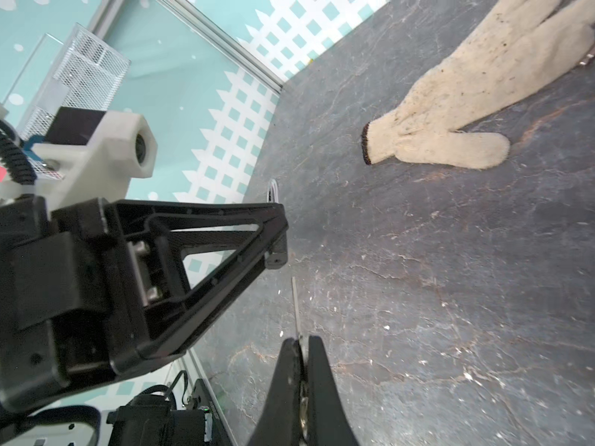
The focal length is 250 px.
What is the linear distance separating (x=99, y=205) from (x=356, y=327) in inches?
9.65

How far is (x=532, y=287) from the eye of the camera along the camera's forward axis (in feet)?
0.551

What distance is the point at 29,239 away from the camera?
9.3cm

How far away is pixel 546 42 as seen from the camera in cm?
19.2

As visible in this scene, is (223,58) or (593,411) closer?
(593,411)

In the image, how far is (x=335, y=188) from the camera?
375 mm

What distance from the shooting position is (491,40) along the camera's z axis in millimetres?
236

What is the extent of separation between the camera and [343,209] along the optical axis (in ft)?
1.136

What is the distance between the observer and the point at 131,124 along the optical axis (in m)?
0.152

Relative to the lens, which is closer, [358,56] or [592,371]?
[592,371]

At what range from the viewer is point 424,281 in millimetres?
227

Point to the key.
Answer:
(295, 305)

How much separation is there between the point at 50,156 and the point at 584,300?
0.313 meters

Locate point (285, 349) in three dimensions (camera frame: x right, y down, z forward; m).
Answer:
(-0.004, 0.040, 0.087)

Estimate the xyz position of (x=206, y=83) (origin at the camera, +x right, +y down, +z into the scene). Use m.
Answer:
(-0.252, -0.365, 0.692)

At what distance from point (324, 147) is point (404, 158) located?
18.1 cm

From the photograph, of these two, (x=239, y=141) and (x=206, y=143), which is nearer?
(x=206, y=143)

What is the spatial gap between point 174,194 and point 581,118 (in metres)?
0.721
